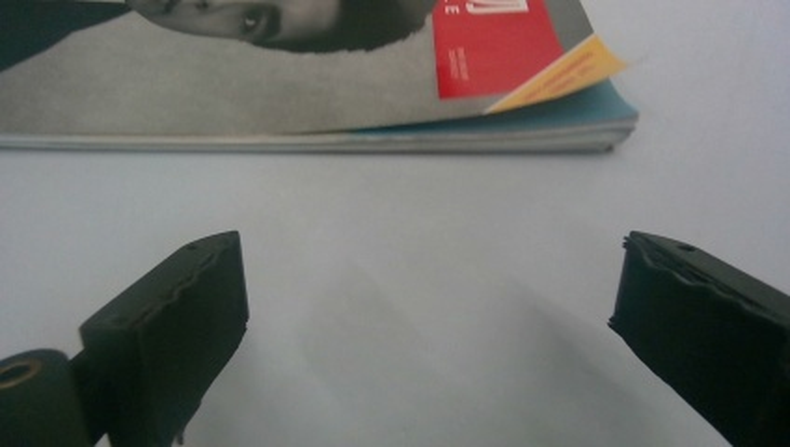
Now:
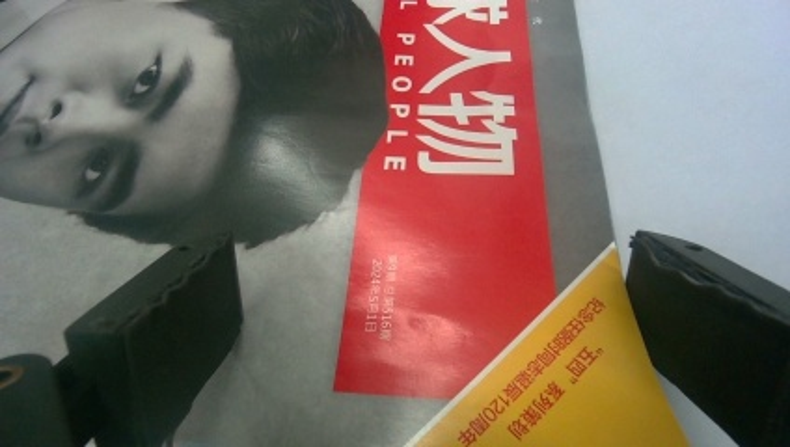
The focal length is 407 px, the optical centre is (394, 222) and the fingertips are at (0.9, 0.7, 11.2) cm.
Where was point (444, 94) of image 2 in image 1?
out of view
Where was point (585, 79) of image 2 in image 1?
out of view
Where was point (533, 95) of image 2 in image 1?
out of view
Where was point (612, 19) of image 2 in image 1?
out of view
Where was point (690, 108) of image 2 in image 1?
out of view
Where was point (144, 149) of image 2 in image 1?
[282, 9]
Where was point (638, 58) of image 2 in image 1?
out of view
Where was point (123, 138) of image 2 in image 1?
[266, 4]
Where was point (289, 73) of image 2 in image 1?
out of view
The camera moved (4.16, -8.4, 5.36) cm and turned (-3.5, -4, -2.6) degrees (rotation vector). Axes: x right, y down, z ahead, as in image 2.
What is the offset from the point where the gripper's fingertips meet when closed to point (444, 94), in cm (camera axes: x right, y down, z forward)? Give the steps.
In image 1: out of view, so can't triangulate
Depth: about 12.2 cm
Right of the camera = (x - centre x) * depth / focal length = (444 - 394) * 12.2 / 407 = 1.5 cm
Down from the camera = (y - centre y) * depth / focal length = (94 - 222) * 12.2 / 407 = -3.8 cm
Offset = (right, down, depth) - fingertips = (1.5, -3.8, 12.2) - (0.9, 0.7, 11.2) = (0.6, -4.5, 1.0) cm
Is that point where the fingertips would close? no
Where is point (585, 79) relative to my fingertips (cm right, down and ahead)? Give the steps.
In image 1: out of view, so can't triangulate
Depth: about 12.4 cm
Right of the camera = (x - centre x) * depth / focal length = (585 - 394) * 12.4 / 407 = 5.8 cm
Down from the camera = (y - centre y) * depth / focal length = (79 - 222) * 12.4 / 407 = -4.4 cm
Offset = (right, down, depth) - fingertips = (5.8, -4.4, 12.4) - (0.9, 0.7, 11.2) = (4.9, -5.1, 1.2) cm
Is that point where the fingertips would close? no
